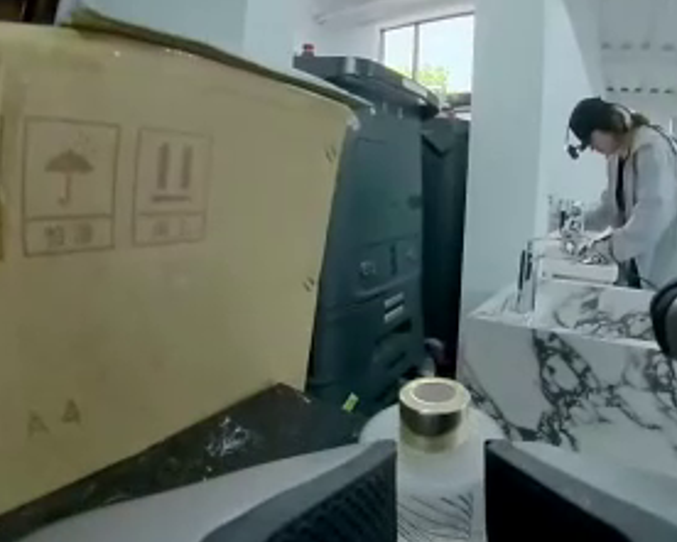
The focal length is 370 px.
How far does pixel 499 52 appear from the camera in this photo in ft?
3.246

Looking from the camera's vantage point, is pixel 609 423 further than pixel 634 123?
No

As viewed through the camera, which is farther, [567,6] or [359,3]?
[359,3]

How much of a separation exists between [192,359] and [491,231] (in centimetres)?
105.8

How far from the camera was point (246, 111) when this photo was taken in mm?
244

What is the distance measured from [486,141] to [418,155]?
0.802 feet

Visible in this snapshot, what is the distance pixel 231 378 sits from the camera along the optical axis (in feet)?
1.035

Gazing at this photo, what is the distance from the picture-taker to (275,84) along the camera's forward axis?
253 mm

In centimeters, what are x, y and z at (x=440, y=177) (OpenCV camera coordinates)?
(37.7, -35.8, 133.7)

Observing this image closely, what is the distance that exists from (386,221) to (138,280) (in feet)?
2.584

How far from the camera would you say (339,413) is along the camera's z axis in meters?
0.303

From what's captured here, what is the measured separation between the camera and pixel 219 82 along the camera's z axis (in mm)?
221

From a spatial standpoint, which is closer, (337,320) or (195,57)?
(195,57)

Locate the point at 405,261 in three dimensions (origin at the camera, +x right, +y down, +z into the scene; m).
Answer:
(0.193, -0.029, 1.057)

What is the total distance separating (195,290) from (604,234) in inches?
55.61

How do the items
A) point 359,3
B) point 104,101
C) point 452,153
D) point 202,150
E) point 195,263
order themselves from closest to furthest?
point 104,101 → point 202,150 → point 195,263 → point 452,153 → point 359,3

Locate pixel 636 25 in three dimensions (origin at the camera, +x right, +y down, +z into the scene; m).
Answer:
(2.749, -2.455, 2.416)

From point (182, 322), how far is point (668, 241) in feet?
4.805

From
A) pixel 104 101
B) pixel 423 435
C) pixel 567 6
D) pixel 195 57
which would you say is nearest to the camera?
pixel 423 435

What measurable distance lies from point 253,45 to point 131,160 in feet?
1.277

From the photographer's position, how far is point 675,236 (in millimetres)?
961

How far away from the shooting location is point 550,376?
59.0 cm

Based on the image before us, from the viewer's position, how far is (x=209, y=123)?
0.746 feet
